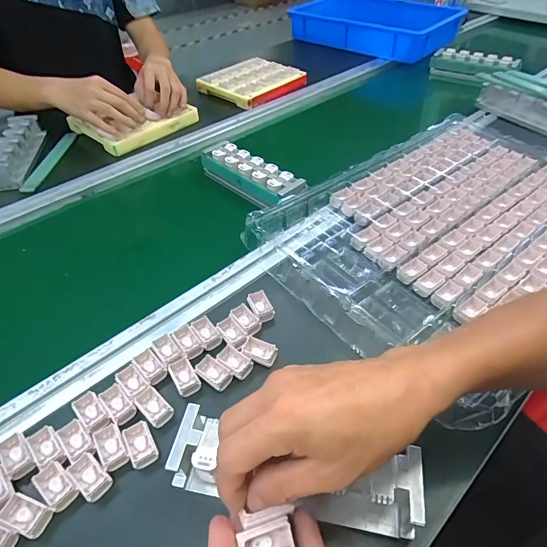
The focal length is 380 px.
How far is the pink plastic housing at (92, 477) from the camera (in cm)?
31.8
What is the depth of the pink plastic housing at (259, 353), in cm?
39.9
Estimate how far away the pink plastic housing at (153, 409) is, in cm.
36.1
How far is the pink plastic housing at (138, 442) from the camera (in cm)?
33.8
